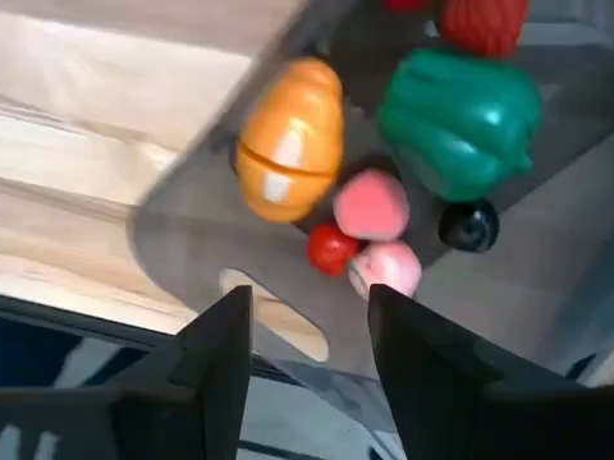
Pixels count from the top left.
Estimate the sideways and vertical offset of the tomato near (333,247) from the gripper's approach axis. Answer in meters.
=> The sideways and vertical offset from the gripper's axis to the tomato near (333,247) is 0.017 m to the right and 0.022 m down.
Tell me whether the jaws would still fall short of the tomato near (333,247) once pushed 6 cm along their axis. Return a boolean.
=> true
